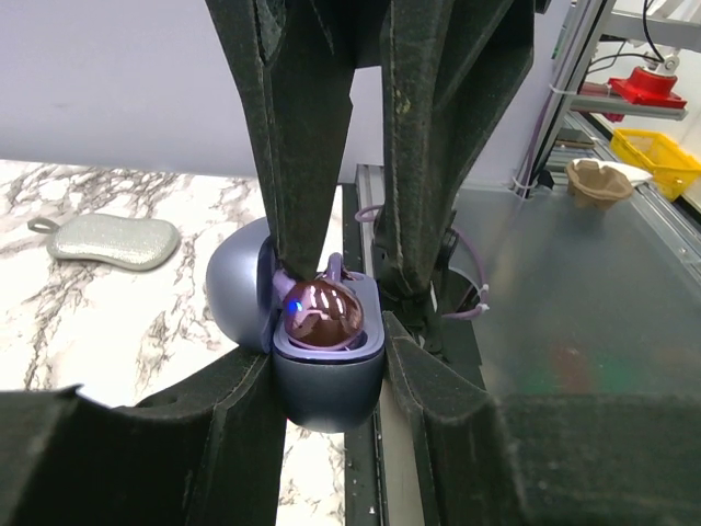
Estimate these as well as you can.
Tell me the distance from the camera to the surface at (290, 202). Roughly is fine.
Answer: 10 cm
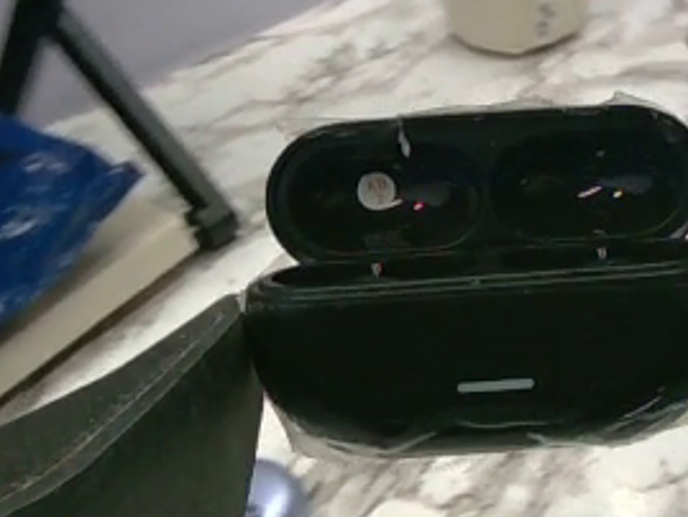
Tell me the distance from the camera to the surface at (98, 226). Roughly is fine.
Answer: 56 cm
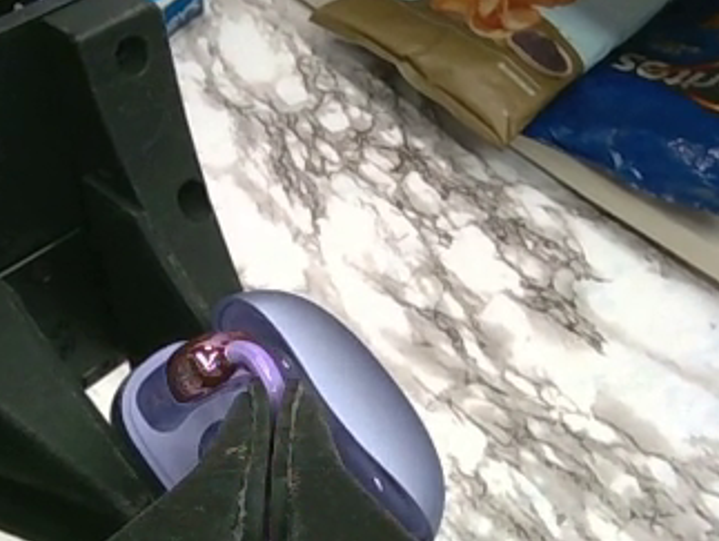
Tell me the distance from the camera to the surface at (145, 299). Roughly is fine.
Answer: 19 cm
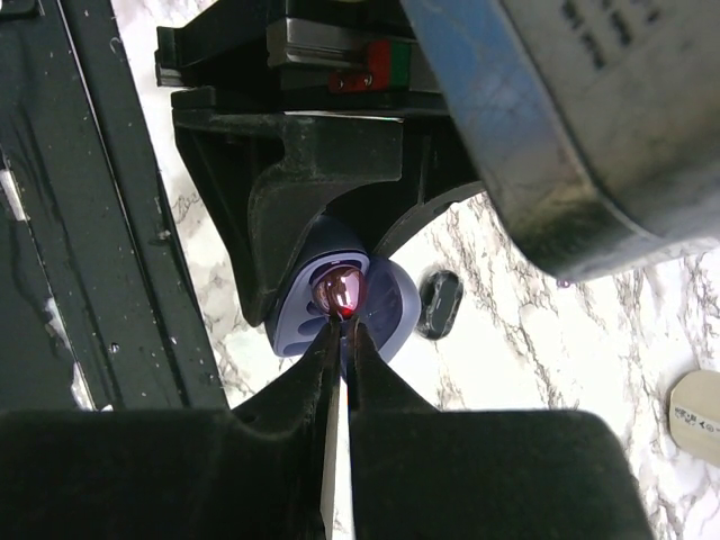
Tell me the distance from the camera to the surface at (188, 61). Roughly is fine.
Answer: 12 cm
